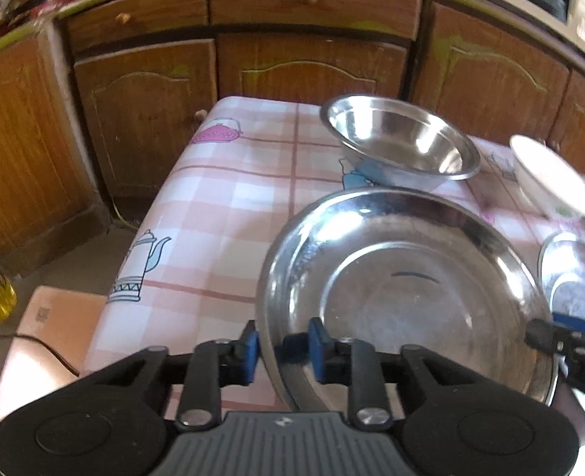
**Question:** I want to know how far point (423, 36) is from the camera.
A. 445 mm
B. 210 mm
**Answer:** A. 445 mm

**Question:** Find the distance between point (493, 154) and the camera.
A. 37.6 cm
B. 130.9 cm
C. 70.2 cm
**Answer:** A. 37.6 cm

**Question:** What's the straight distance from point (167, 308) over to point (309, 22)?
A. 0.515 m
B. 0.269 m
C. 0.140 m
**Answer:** A. 0.515 m

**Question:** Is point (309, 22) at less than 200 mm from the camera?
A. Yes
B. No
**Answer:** B. No

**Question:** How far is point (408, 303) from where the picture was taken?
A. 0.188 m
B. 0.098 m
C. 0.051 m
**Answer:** A. 0.188 m

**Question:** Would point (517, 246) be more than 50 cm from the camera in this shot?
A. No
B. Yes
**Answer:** A. No

